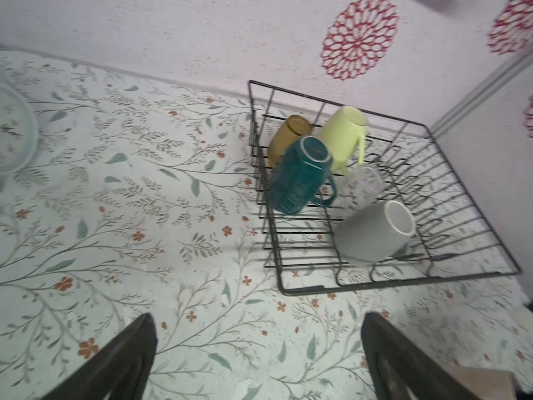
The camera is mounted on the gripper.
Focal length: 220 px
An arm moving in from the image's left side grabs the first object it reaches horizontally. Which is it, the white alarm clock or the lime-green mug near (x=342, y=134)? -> the white alarm clock
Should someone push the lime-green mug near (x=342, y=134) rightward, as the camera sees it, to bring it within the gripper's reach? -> no
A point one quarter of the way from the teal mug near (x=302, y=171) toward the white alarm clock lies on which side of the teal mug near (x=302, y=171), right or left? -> left
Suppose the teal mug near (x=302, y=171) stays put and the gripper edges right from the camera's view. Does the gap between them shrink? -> yes
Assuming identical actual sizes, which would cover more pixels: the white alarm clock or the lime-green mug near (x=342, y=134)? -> the white alarm clock
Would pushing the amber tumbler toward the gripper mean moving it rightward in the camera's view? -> no
